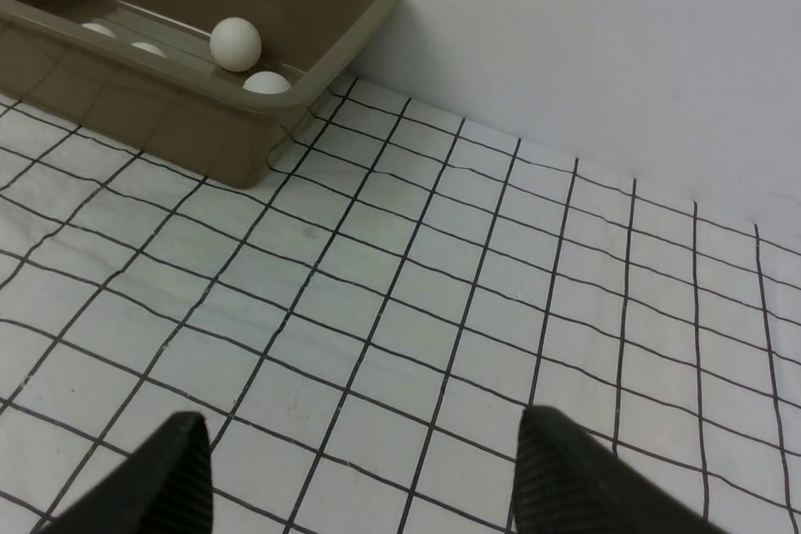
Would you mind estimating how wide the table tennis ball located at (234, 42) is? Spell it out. Four centimetres.
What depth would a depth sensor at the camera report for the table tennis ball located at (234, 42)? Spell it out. Fifty-six centimetres.
